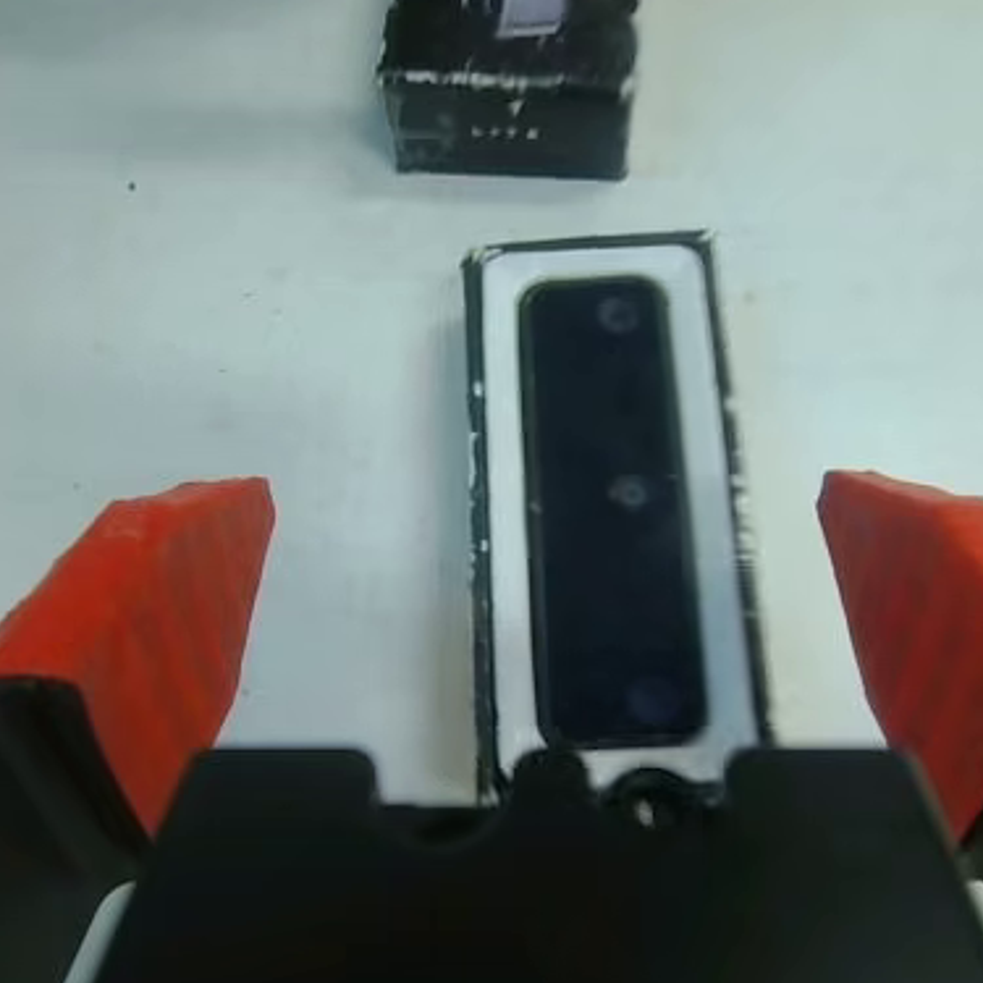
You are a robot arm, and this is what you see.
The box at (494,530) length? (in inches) 3.8 inches
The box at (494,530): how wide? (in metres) 0.046 metres
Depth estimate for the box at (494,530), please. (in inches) 5.4 inches
